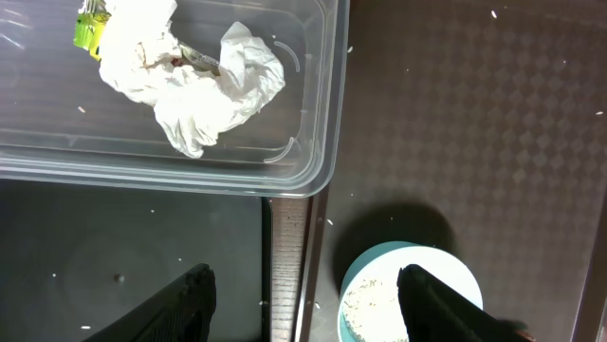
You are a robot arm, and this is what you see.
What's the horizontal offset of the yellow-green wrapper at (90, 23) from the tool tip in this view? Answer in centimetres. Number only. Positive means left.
+15.2
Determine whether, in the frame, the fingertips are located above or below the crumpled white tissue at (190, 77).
below
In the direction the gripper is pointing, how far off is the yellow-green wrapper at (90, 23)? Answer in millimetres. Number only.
168
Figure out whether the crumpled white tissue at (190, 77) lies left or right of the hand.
left
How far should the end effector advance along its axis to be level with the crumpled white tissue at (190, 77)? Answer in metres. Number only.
0.134
